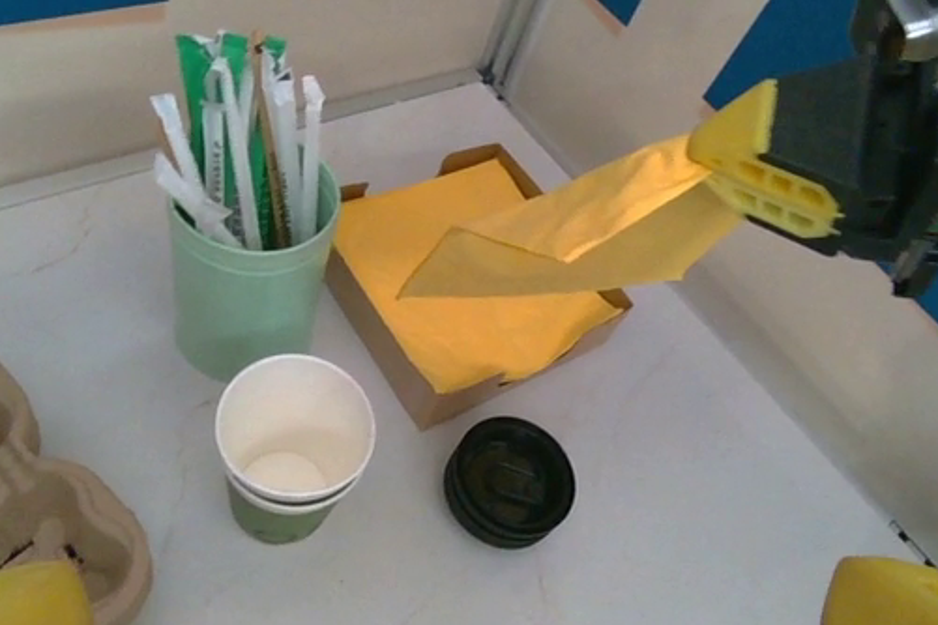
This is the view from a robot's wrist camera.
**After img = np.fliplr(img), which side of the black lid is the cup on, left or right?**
Right.

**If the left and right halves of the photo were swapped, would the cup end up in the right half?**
Yes.

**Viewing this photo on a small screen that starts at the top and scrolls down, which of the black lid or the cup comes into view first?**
The cup.

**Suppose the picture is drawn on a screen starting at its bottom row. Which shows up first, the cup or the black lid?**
The black lid.

